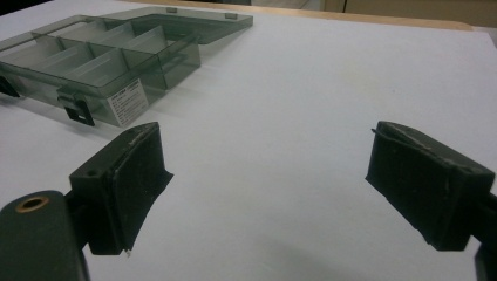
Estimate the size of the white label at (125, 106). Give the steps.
Real size ≈ 3.4 cm
Edge pixels: (113, 114), (145, 93)
Apparent size = √((145 − 113)² + (114 − 93)²) = 38 px
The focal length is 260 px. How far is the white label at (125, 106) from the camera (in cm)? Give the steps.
Distance from the camera = focal length × real size / apparent size = 260 × 3.4 / 38 = 23.3 cm
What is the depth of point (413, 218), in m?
0.081
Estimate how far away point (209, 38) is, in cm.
35.4
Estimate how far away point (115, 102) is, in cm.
20.1
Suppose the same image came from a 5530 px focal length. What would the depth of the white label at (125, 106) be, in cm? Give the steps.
Distance from the camera = focal length × real size / apparent size = 5530 × 3.4 / 38 = 494.8 cm
